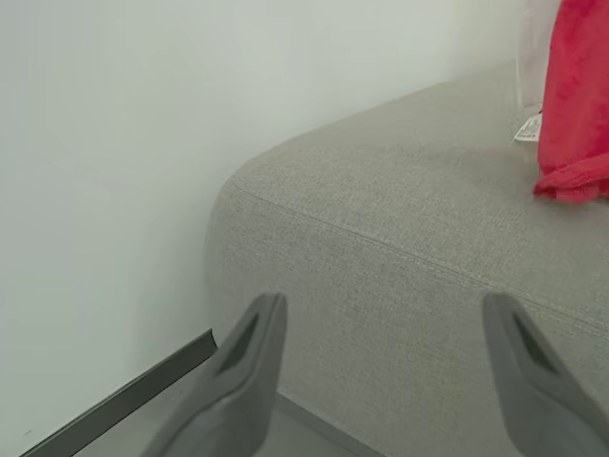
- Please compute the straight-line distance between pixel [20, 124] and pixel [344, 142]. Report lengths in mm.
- approximately 298 mm
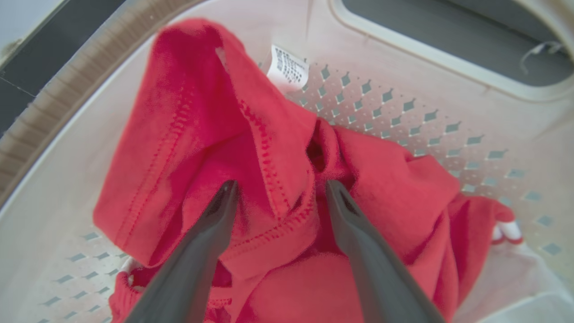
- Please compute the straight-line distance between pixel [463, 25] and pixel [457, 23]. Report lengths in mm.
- approximately 6 mm
